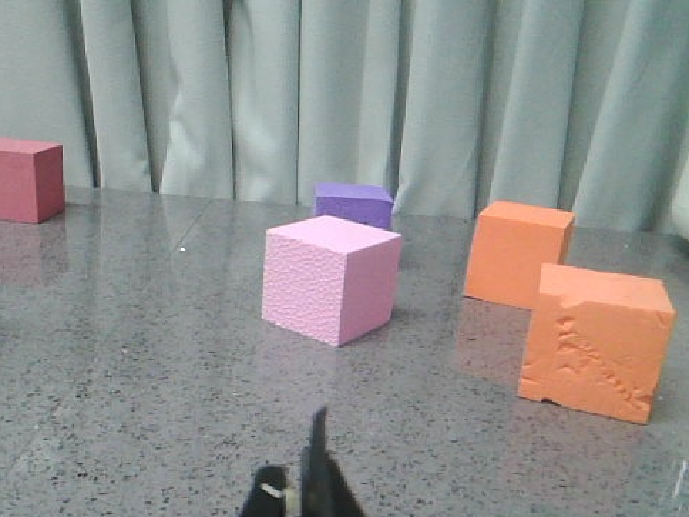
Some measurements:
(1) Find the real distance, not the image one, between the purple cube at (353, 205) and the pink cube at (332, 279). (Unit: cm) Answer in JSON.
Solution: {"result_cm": 14.8}
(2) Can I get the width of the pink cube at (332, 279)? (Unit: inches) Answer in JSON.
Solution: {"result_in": 3.4}
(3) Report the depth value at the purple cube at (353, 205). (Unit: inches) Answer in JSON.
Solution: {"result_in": 21.2}
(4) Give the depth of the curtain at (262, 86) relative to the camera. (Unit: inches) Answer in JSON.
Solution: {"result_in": 28.5}
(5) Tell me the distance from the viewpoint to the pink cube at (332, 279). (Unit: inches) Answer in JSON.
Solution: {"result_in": 16.0}
